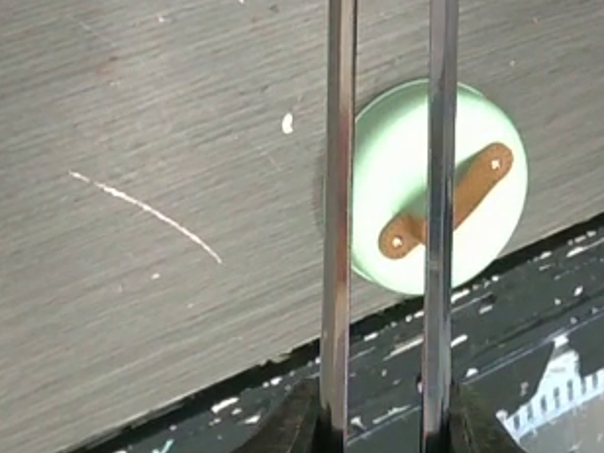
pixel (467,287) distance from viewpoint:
17.1 inches.
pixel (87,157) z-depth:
13.3 inches.
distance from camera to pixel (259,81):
13.9 inches.
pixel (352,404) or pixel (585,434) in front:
Pixel (352,404).
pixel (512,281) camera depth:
17.5 inches.
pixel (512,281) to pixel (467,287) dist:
1.2 inches.
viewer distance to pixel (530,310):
18.0 inches.
